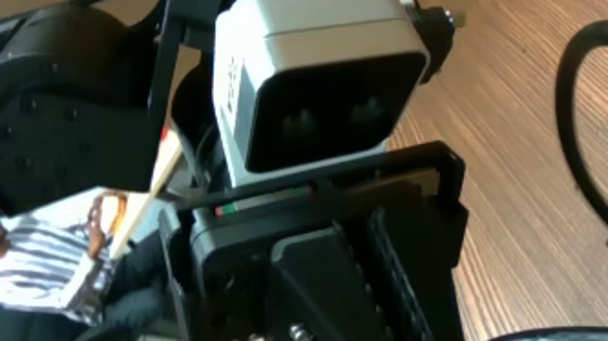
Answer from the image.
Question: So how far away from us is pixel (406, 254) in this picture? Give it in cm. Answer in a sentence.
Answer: Pixel (406, 254) lies at roughly 16.4 centimetres from the camera.

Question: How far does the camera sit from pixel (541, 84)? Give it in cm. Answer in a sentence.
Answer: Relative to the camera, pixel (541, 84) sits at a depth of 42.3 centimetres.

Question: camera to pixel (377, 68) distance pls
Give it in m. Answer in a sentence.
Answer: The camera sees pixel (377, 68) at a depth of 0.135 metres.

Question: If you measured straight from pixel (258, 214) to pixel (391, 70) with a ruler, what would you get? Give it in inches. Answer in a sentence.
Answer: distance from pixel (258, 214) to pixel (391, 70) is roughly 2.4 inches

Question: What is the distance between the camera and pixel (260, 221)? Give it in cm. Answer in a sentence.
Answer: Looking through the camera, pixel (260, 221) is about 17.2 centimetres away.

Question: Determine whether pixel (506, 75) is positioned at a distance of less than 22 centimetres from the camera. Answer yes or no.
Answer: No.

